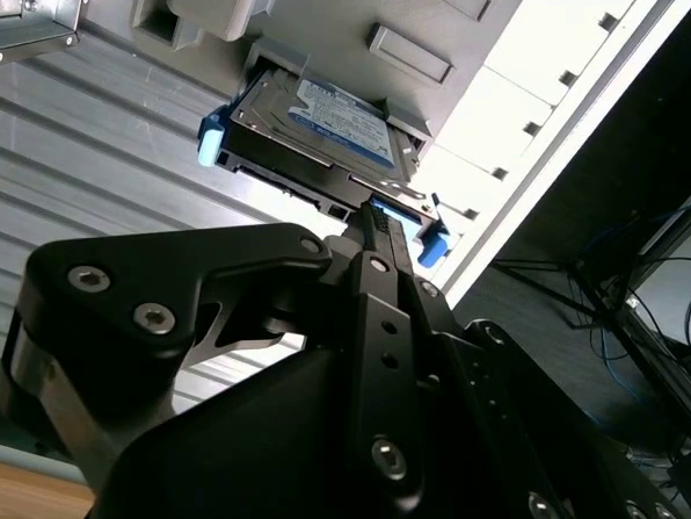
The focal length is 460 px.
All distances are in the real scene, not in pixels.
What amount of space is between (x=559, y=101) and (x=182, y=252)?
1.065ft

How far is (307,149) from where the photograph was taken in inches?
7.63

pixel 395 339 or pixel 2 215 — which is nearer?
pixel 395 339

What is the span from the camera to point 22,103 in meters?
0.331

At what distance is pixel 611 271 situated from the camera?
1319 mm

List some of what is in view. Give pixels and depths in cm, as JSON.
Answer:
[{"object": "disk", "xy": [321, 131], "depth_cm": 22.0}]

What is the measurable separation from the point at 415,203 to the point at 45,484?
2.925 feet

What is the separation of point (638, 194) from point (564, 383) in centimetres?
75.1

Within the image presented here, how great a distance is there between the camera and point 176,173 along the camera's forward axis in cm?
35.9

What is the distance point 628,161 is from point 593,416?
1040mm

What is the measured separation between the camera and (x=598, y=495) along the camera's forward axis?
0.251 feet

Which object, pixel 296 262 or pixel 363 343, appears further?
pixel 296 262

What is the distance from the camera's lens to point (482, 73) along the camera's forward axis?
319 millimetres

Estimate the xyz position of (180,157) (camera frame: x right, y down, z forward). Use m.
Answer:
(-0.127, -0.079, 0.352)

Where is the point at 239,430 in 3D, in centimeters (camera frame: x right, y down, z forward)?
(-1.5, 2.4, 6.5)

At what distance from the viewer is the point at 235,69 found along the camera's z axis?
316 mm

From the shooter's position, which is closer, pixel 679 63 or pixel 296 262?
pixel 296 262

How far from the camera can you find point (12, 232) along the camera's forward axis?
0.387m
